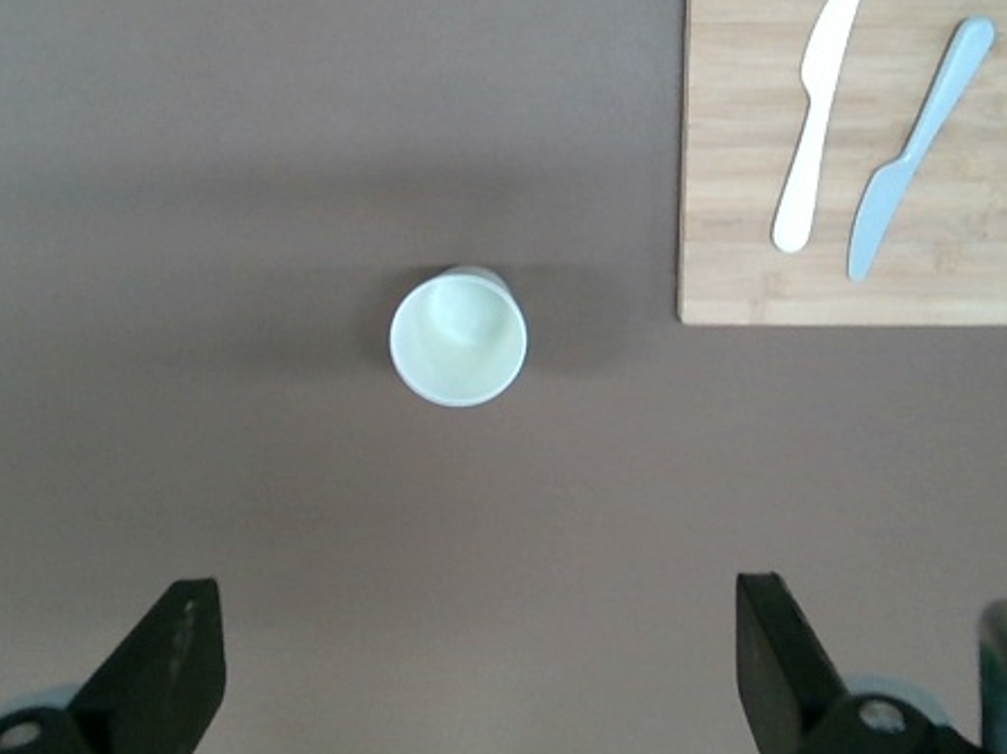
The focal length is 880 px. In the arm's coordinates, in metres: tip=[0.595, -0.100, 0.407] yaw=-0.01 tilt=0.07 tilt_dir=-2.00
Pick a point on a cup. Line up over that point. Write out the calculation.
Cup: at (457, 332)
Where the gripper would land: (531, 247)
Error right in the picture ~ -0.048 m
Error up in the picture ~ -0.053 m
Picture right, in the arm's axes = (cos(yaw), sin(yaw)) = (cos(-0.01), sin(-0.01)) = (1.000, -0.010)
Picture up, in the arm's axes = (-sin(yaw), cos(yaw)) = (0.010, 1.000)
Move = error right * picture right + error up * picture up = -0.048 * (1.000, -0.010) + (-0.053) * (0.010, 1.000) = (-0.049, -0.053) m
New position = tip + move = (0.595, -0.100) + (-0.049, -0.053) = (0.546, -0.153) m
Length of the move = sqrt((-0.049)**2 + (-0.053)**2) = 0.072 m
Already lined up (within 0.02 m)? 0.072 >= 0.02, so no
